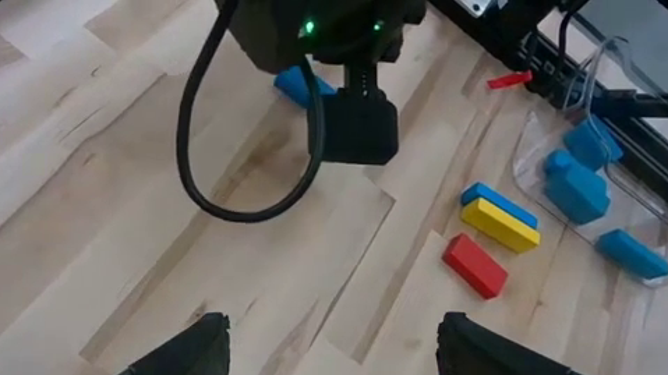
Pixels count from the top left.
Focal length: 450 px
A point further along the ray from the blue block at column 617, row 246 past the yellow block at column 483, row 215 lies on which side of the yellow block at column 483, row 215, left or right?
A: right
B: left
B
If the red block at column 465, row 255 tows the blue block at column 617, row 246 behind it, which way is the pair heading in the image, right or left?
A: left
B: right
A
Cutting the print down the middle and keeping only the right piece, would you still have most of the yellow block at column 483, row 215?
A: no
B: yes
B
